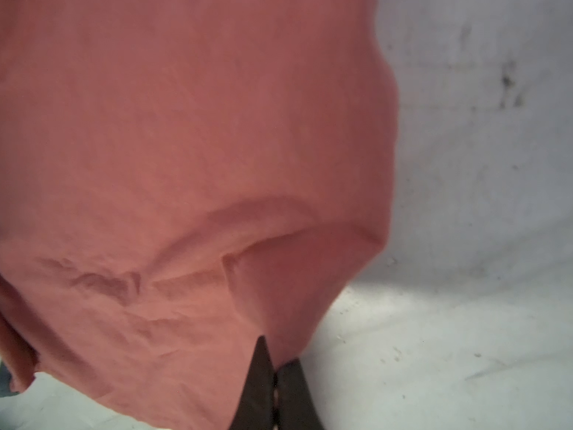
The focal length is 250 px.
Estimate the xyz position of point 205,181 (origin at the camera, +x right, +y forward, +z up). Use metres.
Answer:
(-0.037, 0.111, 0.014)

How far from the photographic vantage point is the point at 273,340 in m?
0.088

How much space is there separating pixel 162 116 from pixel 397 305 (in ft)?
0.420

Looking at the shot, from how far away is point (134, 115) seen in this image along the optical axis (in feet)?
0.366

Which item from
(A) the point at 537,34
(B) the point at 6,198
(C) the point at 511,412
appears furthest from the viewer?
(B) the point at 6,198

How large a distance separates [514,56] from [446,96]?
0.018 metres

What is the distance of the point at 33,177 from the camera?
0.492 feet

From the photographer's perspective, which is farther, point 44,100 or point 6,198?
point 6,198

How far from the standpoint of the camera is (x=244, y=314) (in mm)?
119

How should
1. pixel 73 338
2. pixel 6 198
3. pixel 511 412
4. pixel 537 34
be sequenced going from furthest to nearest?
1. pixel 73 338
2. pixel 6 198
3. pixel 511 412
4. pixel 537 34

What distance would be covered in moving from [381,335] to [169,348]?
125 mm

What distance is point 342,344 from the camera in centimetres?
12.3

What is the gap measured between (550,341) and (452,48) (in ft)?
0.337

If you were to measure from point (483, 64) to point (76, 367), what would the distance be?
301 mm

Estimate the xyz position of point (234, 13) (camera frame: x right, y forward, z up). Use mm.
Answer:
(-19, 85, 67)

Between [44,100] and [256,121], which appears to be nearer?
[256,121]

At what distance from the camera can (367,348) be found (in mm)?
120

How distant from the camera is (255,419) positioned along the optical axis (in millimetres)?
60

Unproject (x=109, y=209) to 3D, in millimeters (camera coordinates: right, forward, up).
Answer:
(-101, 136, 3)

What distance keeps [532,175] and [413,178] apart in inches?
1.32

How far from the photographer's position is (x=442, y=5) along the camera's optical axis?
76 mm

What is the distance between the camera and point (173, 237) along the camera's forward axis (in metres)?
0.127

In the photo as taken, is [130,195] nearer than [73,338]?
Yes
